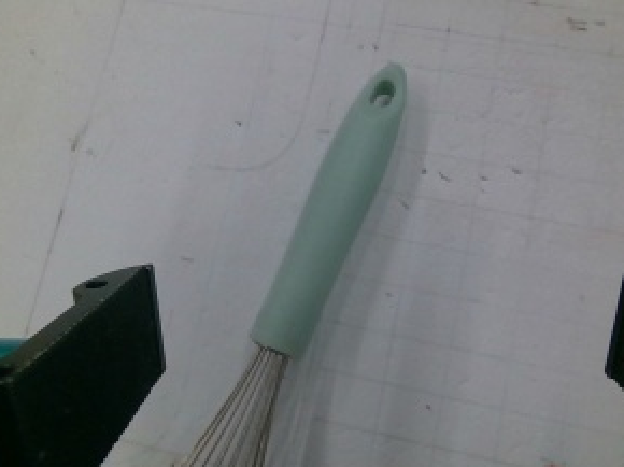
In the real world, the longest dimension of the pale green handle at pixel (351, 171) is about 125 mm.
The physical width of the pale green handle at pixel (351, 171) comes out to 23 mm.
The camera sees the pale green handle at pixel (351, 171) at a depth of 181 mm.
